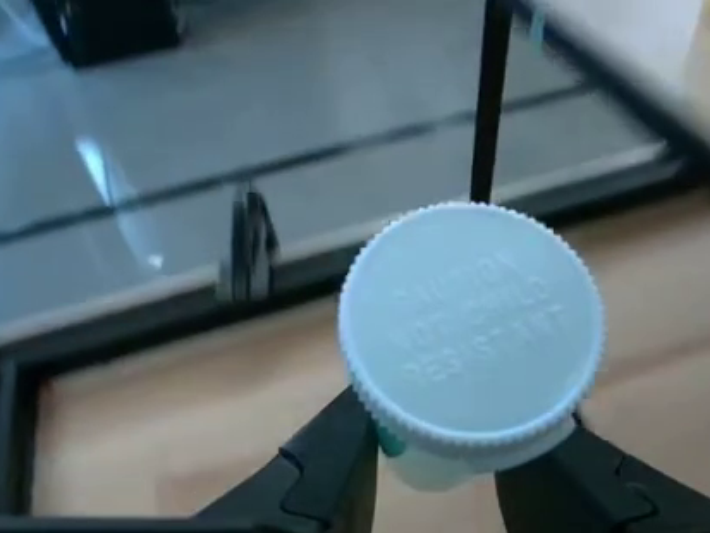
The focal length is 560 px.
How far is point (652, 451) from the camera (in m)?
0.225
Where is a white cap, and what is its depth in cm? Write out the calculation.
Position in the image: (475, 325)
Opposite edges: (424, 449), (513, 213)
Size in pixels = √((513 - 424)² + (449 - 213)²) = 252 px
Real size ≈ 3.0 cm
Depth = focal length × real size / size in pixels = 560 × 3.0 / 252 = 6.7 cm
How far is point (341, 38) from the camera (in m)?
2.096
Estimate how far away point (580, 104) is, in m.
1.701
